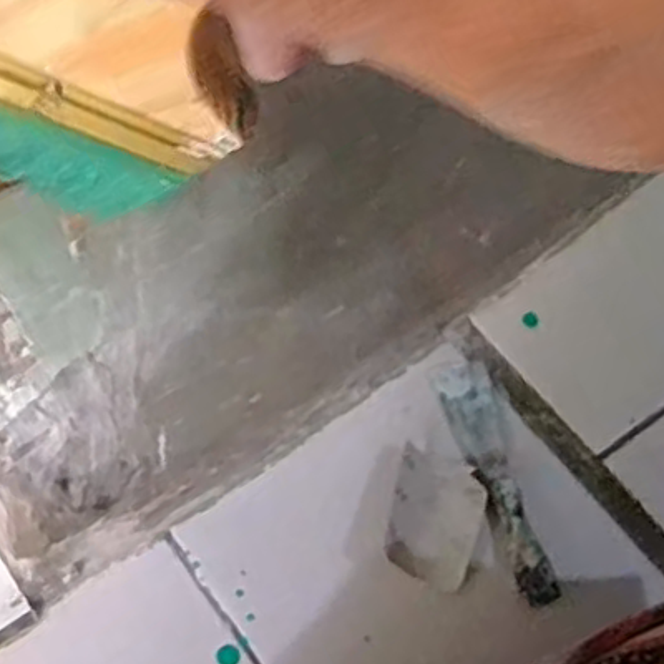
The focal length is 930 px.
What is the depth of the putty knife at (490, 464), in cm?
73.8
